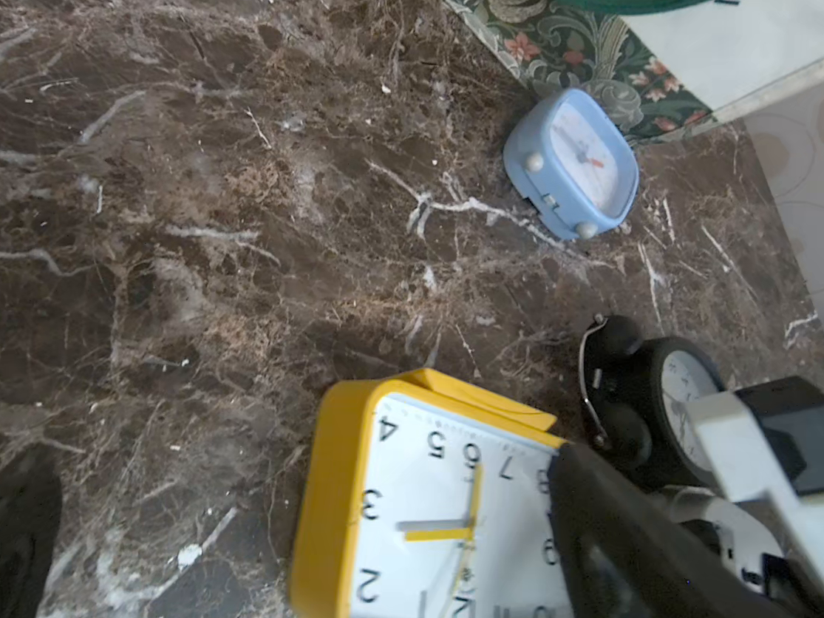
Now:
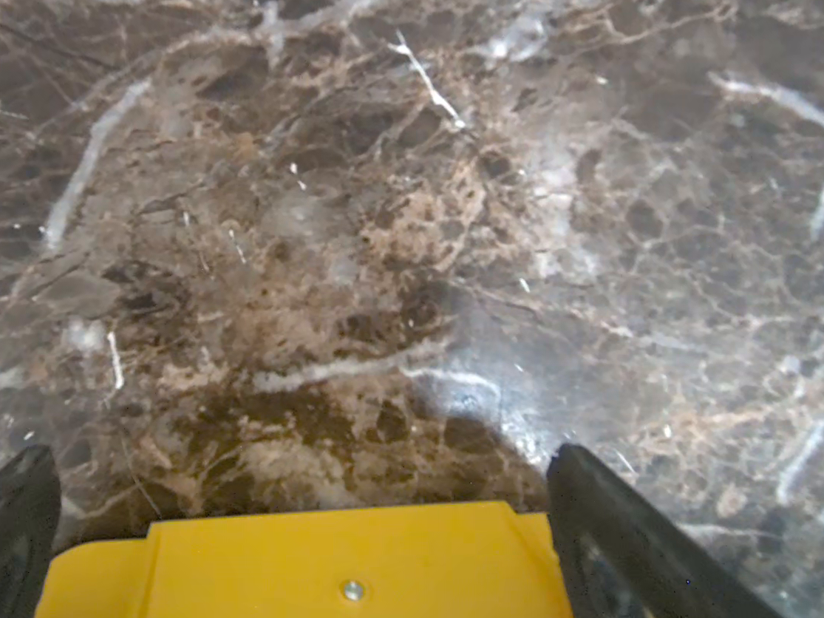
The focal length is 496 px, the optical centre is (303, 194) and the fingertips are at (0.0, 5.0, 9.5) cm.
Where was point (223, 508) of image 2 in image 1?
[137, 288]
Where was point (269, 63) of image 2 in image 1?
[195, 101]
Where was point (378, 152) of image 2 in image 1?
[235, 147]
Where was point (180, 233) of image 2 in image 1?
[144, 153]
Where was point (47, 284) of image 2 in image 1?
[76, 155]
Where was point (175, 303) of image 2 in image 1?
[135, 181]
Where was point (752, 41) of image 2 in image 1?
[378, 151]
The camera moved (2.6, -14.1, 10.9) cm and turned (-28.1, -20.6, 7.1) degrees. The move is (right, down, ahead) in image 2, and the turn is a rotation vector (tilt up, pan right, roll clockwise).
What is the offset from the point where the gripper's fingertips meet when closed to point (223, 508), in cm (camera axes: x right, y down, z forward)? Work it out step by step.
Match in image 1: (137, 288)
Lens distortion: small
Without the rotation = (137, 288) rotated by (28.1, 20.6, -7.1) degrees = (320, 47)
Disparity in y = 47 - 508 = -461 px
Pixels from centre = 47 - 194 = -147 px
Depth = (focal length * move down - pixels from centre * move ahead) / disparity = (496 * (-14.1) - (-147) * 10.9) / (-461) = (-6993.6 - (-1602.3)) / (-461) = -5391.3 / (-461) = 11.7 cm
Right of the camera ~ -1.9 cm
Down from the camera ~ 6.9 cm
From the fingertips = (right, down, depth) - fingertips = (-1.9, 6.9, 11.7) - (0.0, 5.0, 9.5) = (-1.9, 1.9, 2.2) cm
If I closed now, would that point be between the fingertips? no
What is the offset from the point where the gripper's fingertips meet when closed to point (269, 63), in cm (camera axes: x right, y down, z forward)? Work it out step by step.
Match in image 1: (195, 101)
Lens distortion: small
Without the rotation = (195, 101) rotated by (28.1, 20.6, -7.1) degrees = (344, -193)
Disparity in y = -193 - 63 = -256 px
Pixels from centre = -193 - 194 = -387 px
Depth = (focal length * move down - pixels from centre * move ahead) / disparity = (496 * (-14.1) - (-387) * 10.9) / (-256) = (-6993.6 - (-4218.3)) / (-256) = -2775.3 / (-256) = 10.8 cm
Right of the camera ~ -0.7 cm
Down from the camera ~ -2.7 cm
From the fingertips = (right, down, depth) - fingertips = (-0.7, -2.7, 10.8) - (0.0, 5.0, 9.5) = (-0.7, -7.7, 1.3) cm
If I closed now, would that point be between the fingertips? no
